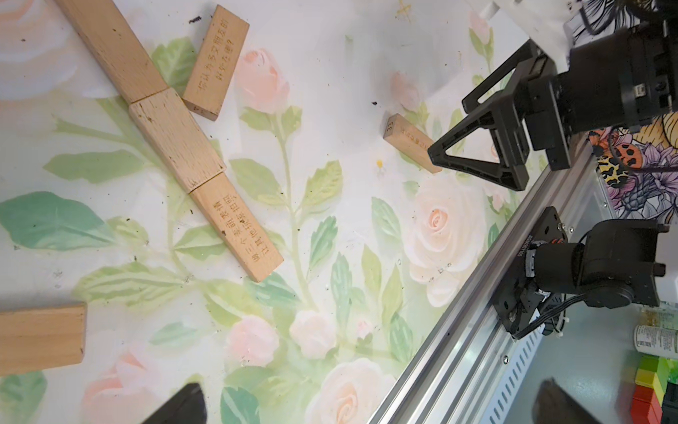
proximity winner the spot at pixel (437,74) vs the spot at pixel (225,403) ... spot at pixel (225,403)
the spot at pixel (73,245) vs the spot at pixel (227,309) nearer ... spot at pixel (73,245)
the spot at pixel (171,418) range from camera (centimetres) ... 9
distance the spot at pixel (225,403) to the spot at pixel (468,130) (centimetres) ... 26
the spot at pixel (651,42) depth value (centimetres) ... 19
the spot at pixel (468,130) depth (from camera) (centimetres) ... 25
